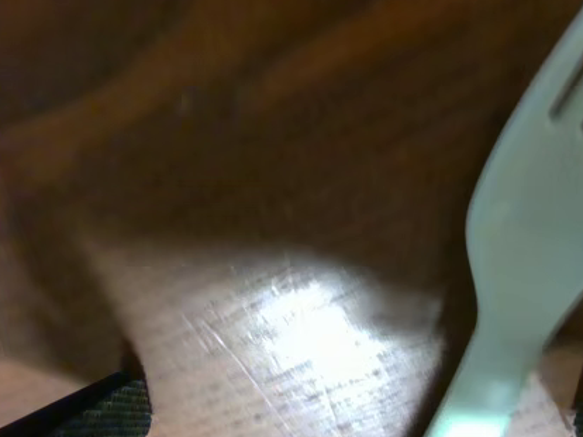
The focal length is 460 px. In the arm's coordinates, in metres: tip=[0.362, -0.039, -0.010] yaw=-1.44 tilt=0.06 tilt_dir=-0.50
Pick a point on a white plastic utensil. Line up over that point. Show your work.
White plastic utensil: pixel (569, 169)
Going straight down, the gripper lands at: (356, 402)
Error right in the image ≈ 0.036 m
Error up in the image ≈ 0.052 m
Image right, in the arm's axes = (cos(yaw), sin(yaw)) = (cos(-1.44), sin(-1.44)) = (0.130, -0.991)
Image up, in the arm's axes = (-sin(yaw), cos(yaw)) = (0.991, 0.130)
Move = error right * image right + error up * image up = 0.036 * (0.130, -0.991) + 0.052 * (0.991, 0.130) = (0.056, -0.029) m
New position = tip + move = (0.362, -0.039) + (0.056, -0.029) = (0.418, -0.068) m
Distance to move = sqrt(0.056^2 + (-0.029)^2) = 0.063 m
Lined up already (within 0.02 m)? 0.063 >= 0.02, so no
